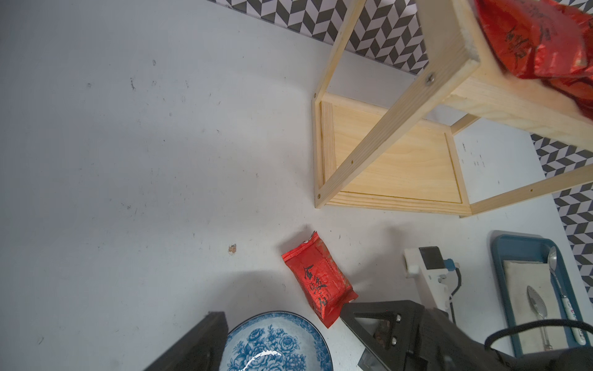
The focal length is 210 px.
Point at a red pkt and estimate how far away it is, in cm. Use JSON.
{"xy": [326, 286], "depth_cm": 25.5}
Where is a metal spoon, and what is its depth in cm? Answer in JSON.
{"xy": [553, 259], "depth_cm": 45.3}
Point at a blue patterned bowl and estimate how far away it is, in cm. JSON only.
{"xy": [276, 342], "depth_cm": 23.3}
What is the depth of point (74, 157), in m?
0.23
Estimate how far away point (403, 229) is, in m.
0.35
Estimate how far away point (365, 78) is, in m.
0.43
